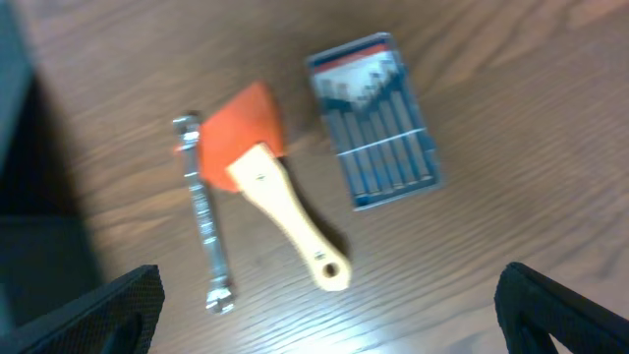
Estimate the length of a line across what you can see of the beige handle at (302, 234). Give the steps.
Physical size ≈ 12.8 cm
Edge pixels: (243, 155), (343, 288)
Apparent size = sqrt((343 - 243)^2 + (288 - 155)^2) = 166 px
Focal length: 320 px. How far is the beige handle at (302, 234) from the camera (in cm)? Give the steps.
Distance = focal length * physical size / apparent size = 320 * 12.8 / 166 = 24.7 cm
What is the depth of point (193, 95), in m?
0.285
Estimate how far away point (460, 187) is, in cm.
25.3
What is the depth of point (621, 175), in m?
0.242
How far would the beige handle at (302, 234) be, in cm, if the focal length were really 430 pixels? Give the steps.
Distance = focal length * physical size / apparent size = 430 * 12.8 / 166 = 33.2 cm
